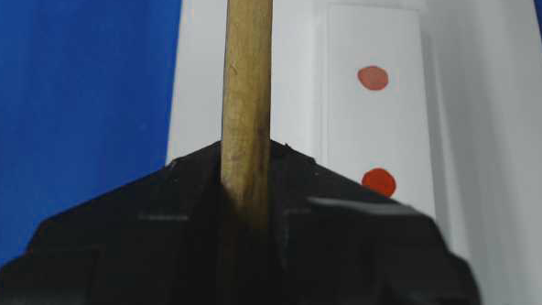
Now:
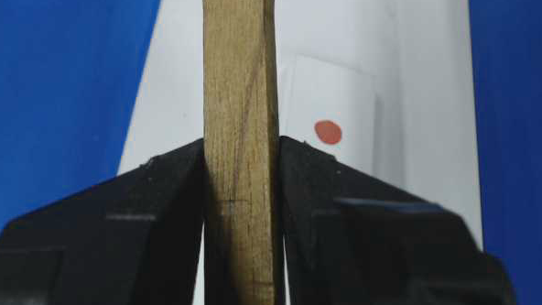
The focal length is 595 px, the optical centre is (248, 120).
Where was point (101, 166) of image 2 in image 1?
[150, 151]
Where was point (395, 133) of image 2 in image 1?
[449, 67]
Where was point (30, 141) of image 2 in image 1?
[79, 140]
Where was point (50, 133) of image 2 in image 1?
[97, 129]
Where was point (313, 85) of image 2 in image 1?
[350, 33]
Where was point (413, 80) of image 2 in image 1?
[462, 7]
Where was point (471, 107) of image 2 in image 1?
[532, 24]
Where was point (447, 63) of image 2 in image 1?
out of view
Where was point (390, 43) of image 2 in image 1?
out of view
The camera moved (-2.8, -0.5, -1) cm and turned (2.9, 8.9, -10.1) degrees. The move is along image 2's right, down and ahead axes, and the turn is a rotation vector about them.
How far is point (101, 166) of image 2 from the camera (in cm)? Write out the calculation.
Match in image 1: (150, 151)
Lens distortion: small
Corrected for the turn = (150, 151) rotated by (-2.9, -8.9, 10.1) degrees = (45, 156)
Parallax in x = 45 - 101 = -56 px
Pixels from centre = 45 - 248 = -203 px
Depth = (focal length * move right - pixels from centre * move ahead) / parallax = (595 * (-2.8) - (-203) * (-1)) / (-56) = (-1666 - 203) / (-56) = -1869 / (-56) = 33.4 cm
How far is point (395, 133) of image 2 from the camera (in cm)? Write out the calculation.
Match in image 1: (449, 67)
Lens distortion: small
Corrected for the turn = (449, 67) rotated by (-2.9, -8.9, 10.1) degrees = (354, 125)
Parallax in x = 354 - 395 = -41 px
Pixels from centre = 354 - 248 = 106 px
Depth = (focal length * move right - pixels from centre * move ahead) / parallax = (595 * (-2.8) - 106 * (-1)) / (-41) = (-1666 - (-106)) / (-41) = -1560 / (-41) = 38.0 cm
